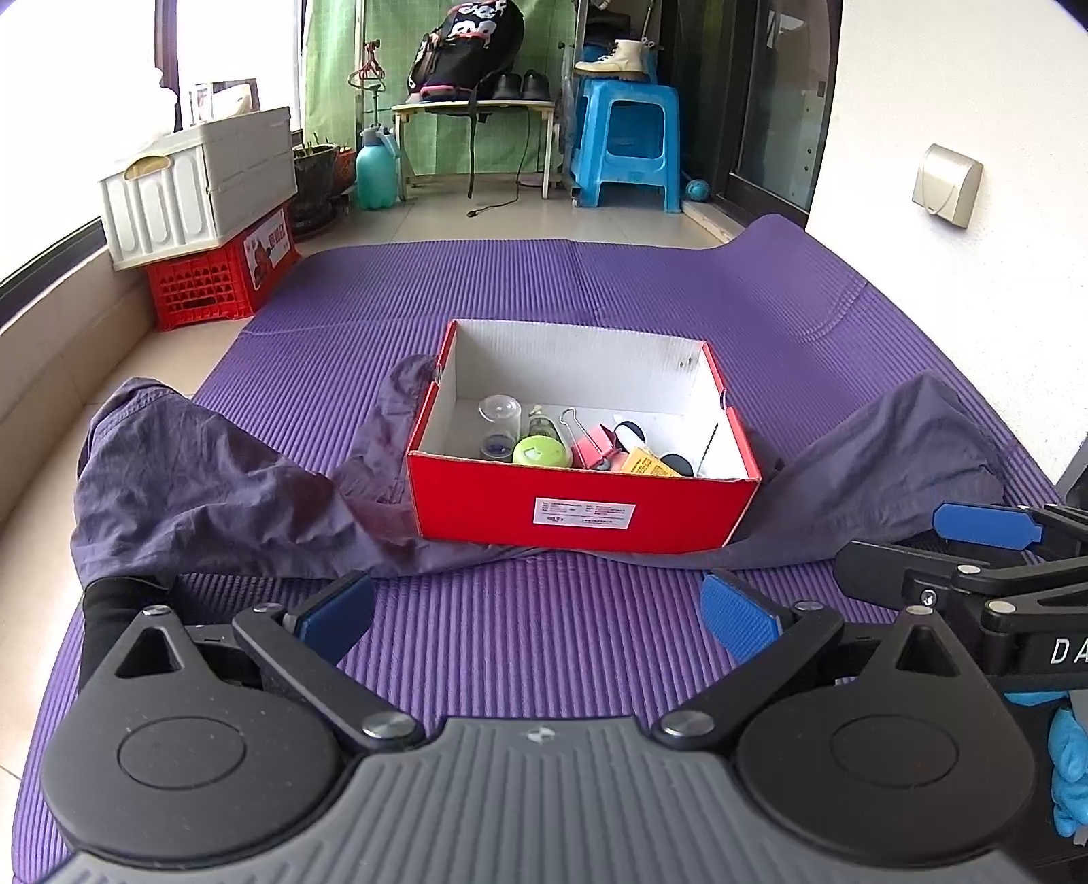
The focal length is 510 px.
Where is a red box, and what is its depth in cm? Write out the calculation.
Pixel: (585, 507)
Endpoints: (414, 427), (749, 448)
Apparent size = sqrt((749 - 414)^2 + (448 - 427)^2) = 336 px
True size: about 27.9 cm
Distance = focal length * true size / apparent size = 510 * 27.9 / 336 = 42.3 cm
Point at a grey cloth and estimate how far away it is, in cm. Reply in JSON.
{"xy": [224, 502], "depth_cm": 35.7}
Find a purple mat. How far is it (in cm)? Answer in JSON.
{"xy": [544, 638], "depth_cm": 38.4}
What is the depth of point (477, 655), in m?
0.370
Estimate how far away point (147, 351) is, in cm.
73.2
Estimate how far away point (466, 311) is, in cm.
80.7
